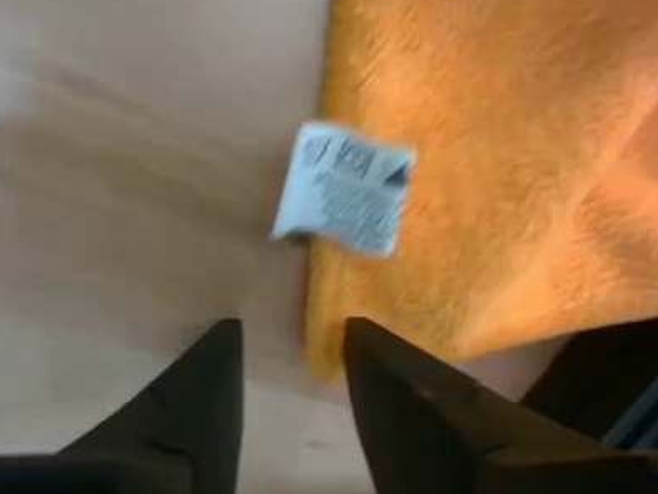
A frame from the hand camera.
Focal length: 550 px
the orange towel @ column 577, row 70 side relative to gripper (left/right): Right.
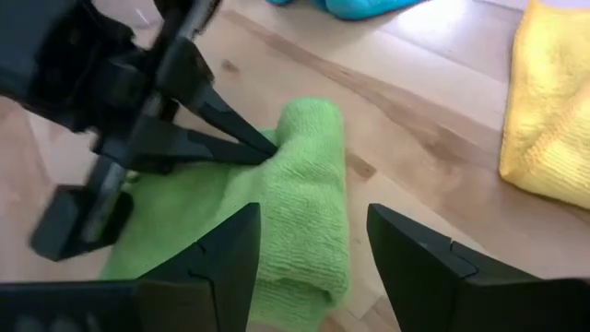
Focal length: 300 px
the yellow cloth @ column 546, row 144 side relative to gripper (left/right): Right.
